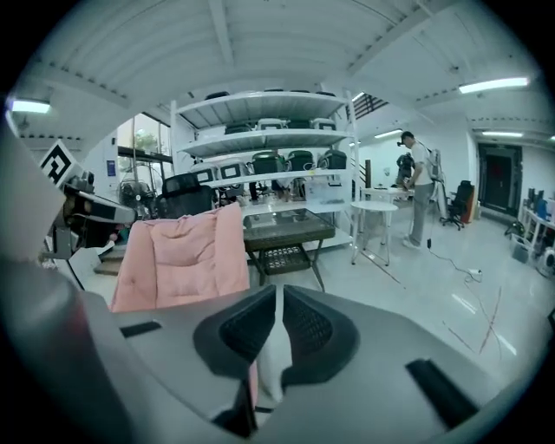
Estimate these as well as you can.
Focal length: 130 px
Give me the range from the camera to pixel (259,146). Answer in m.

1.591 m, roughly.

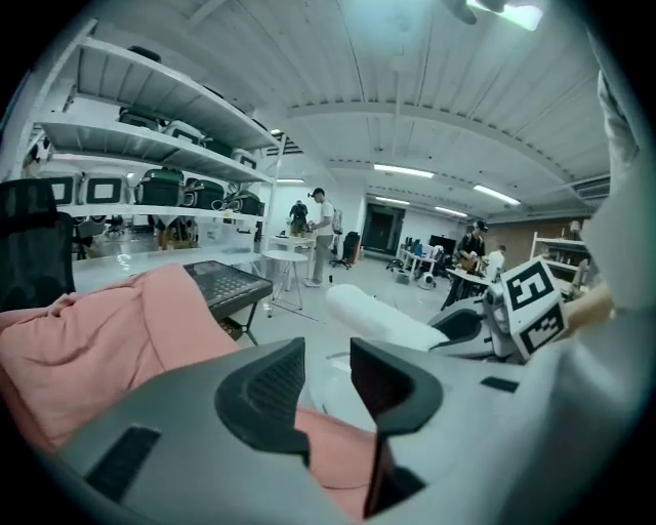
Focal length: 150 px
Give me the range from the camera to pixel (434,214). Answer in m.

4.630 m, roughly.

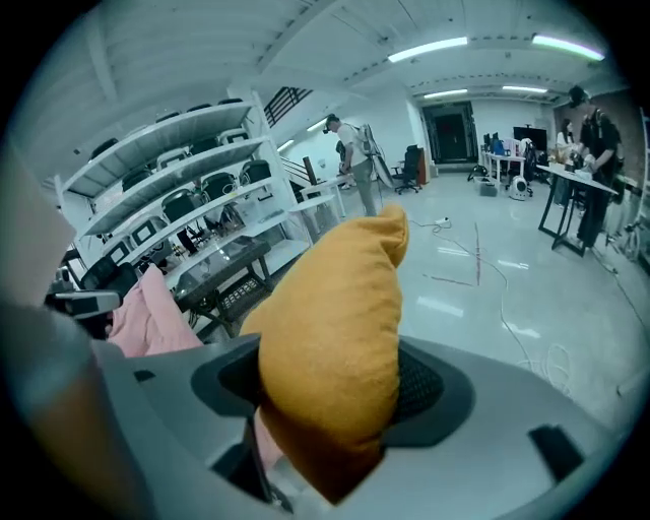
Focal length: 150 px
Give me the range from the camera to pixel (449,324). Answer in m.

0.753 m, roughly.

